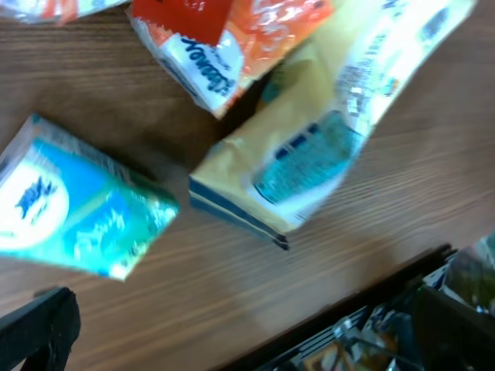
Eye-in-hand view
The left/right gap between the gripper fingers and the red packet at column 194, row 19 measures 1.6 cm to the left.
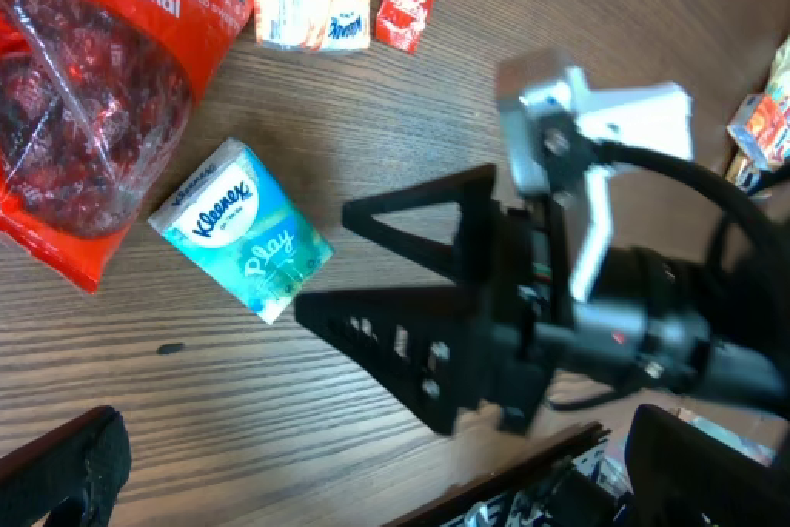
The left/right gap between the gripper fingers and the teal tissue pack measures 6.1 cm to the left.
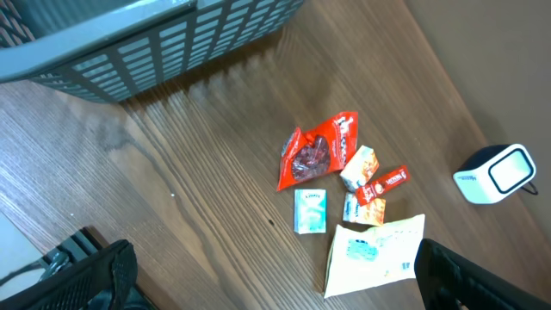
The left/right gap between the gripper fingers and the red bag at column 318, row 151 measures 7.0 cm to the right.
